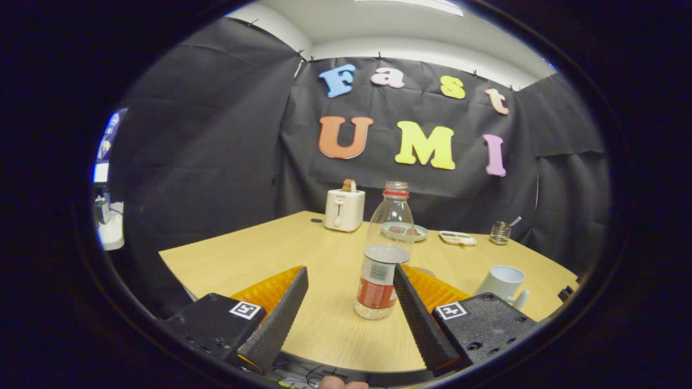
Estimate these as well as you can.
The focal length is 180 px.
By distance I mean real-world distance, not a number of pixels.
The direct distance between point (390, 299) and point (406, 226) works out to 11.8 cm.
Point (496, 218) is at a depth of 81.1 cm.
The distance between the lens and point (486, 116) is 78.4 cm.
From the camera's viewpoint, the closer of point (406, 79) and point (406, 226) is point (406, 226).
